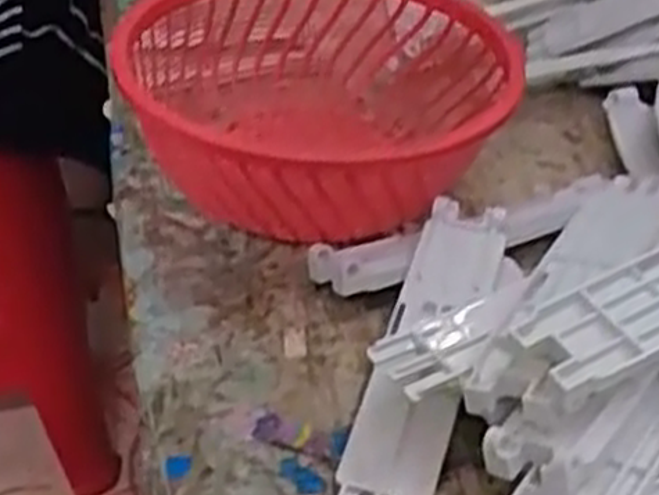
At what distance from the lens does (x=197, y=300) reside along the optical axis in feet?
1.782

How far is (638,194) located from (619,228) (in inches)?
1.39

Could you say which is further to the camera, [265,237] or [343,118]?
[343,118]

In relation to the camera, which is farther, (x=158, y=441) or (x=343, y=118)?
(x=343, y=118)

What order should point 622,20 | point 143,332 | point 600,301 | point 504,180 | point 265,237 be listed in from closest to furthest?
point 600,301 → point 143,332 → point 265,237 → point 504,180 → point 622,20

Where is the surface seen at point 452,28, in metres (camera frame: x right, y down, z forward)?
(0.075, -0.133, 0.679)

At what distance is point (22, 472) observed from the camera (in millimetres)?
1317

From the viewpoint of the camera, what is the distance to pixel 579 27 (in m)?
0.794

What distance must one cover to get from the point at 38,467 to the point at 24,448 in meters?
0.029

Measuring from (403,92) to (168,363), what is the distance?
0.292m

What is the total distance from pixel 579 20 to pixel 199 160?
370mm

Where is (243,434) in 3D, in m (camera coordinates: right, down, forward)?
(-0.037, 0.080, 0.475)

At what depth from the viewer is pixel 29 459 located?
1315 mm

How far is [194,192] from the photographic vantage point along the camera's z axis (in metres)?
0.585

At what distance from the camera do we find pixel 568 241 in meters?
0.523

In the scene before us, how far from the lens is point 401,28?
2.328 ft

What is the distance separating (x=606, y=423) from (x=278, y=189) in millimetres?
201

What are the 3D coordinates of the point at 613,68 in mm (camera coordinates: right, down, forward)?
(189, -119, 751)

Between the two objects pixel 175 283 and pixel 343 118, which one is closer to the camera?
pixel 175 283

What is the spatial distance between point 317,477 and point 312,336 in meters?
0.090

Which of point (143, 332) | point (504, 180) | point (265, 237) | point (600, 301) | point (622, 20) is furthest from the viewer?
point (622, 20)

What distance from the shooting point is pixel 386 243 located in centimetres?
58.0

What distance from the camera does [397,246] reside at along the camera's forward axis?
57.0cm
